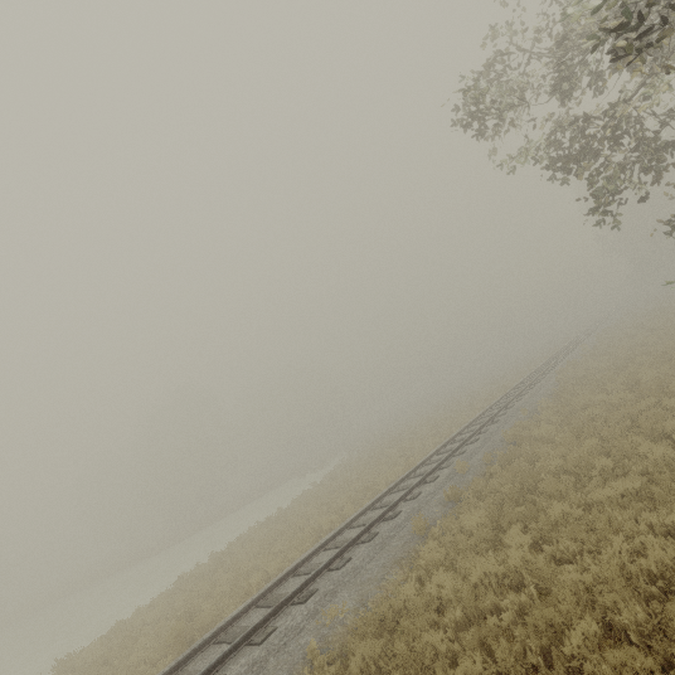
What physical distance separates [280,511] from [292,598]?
18.3m

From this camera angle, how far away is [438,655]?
597 centimetres

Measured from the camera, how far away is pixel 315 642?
733 centimetres

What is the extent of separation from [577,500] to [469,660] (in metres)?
4.64

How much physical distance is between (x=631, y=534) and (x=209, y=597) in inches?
540

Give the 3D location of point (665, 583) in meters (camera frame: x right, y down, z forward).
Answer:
(4.38, 3.28, 5.23)

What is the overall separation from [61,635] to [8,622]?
29676 mm

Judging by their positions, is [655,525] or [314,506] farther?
[314,506]

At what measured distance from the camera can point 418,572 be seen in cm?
885

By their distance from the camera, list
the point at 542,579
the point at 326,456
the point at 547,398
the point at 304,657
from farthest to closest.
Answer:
the point at 326,456
the point at 547,398
the point at 304,657
the point at 542,579

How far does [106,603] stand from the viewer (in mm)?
31239

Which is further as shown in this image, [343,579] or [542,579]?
[343,579]

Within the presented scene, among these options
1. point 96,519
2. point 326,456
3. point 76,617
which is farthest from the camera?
point 96,519

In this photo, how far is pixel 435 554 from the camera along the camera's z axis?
336 inches

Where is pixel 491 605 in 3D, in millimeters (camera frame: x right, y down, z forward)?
(2516, 4316, 6546)

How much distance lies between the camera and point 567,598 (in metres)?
5.08

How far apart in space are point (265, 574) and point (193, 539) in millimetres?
31901

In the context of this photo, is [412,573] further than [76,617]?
No

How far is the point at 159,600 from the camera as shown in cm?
1852

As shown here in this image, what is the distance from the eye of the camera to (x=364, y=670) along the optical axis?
21.5 feet
